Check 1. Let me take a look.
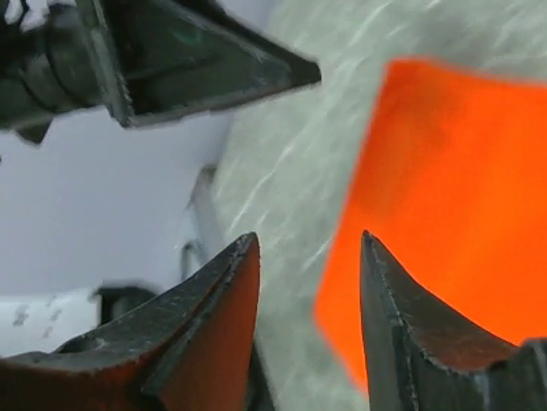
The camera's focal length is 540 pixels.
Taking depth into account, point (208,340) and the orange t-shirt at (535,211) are 20.2 centimeters apart.
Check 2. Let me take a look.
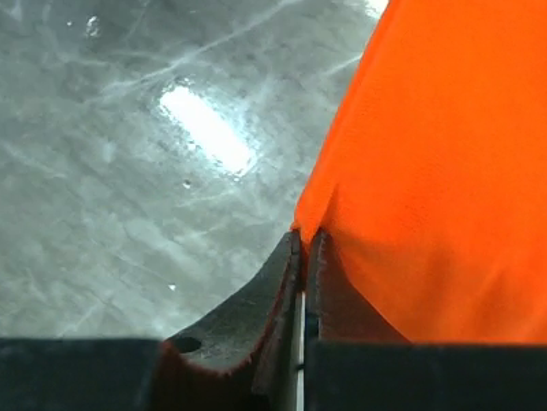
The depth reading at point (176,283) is 23.0 centimeters.
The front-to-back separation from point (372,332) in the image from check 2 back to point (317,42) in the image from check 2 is 11.8 centimeters.
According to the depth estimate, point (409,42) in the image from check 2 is 16.9 centimeters from the camera.
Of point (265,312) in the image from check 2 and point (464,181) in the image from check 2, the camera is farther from point (464,181) in the image from check 2.
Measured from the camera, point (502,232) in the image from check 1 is 25.9 centimeters away.
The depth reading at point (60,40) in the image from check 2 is 21.5 centimeters.
